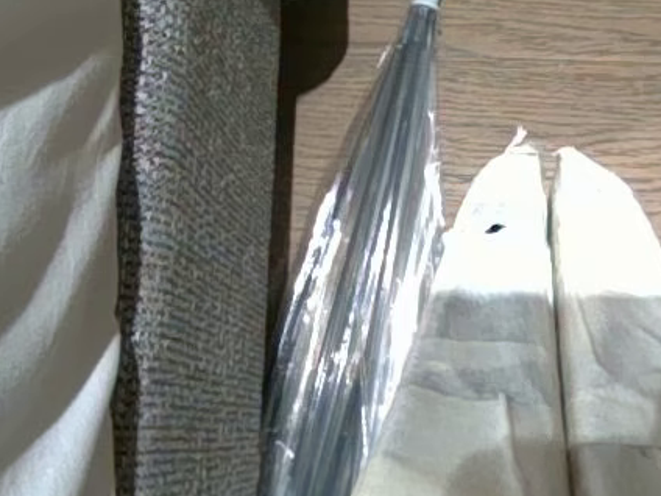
A straight line from the spot at 345,390 to the umbrella at 367,222 would be 11 cm long.
Comparing how far the spot at 10,460 and the spot at 543,111 are from the camera, the nearer is the spot at 10,460.
In this image, the depth of the spot at 334,145 is roughly 68 cm.
How much farther the umbrella at 367,222 is than the spot at 55,198 from the camera: 36 cm.
Of the pair the spot at 183,103 and the spot at 396,142, the one farther out is the spot at 396,142.
The camera is separated from the spot at 345,390 by 60 cm.
